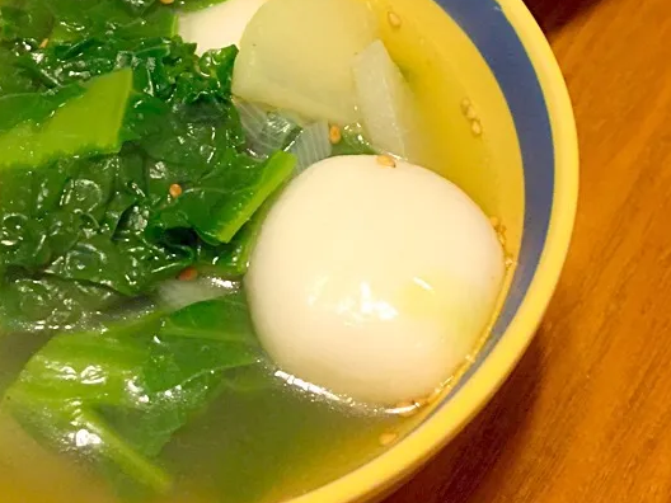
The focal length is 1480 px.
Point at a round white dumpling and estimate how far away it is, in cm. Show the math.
Pixel: (372, 280)
Endpoints: (248, 287), (502, 269)
Apparent span = √((502 - 248)² + (287 - 269)²) = 255 px
True span ≈ 4.2 cm
Depth = focal length × true span / apparent span = 1480 × 4.2 / 255 = 24.4 cm
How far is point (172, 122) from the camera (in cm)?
26.0
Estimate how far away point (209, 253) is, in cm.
25.6
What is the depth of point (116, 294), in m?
0.252
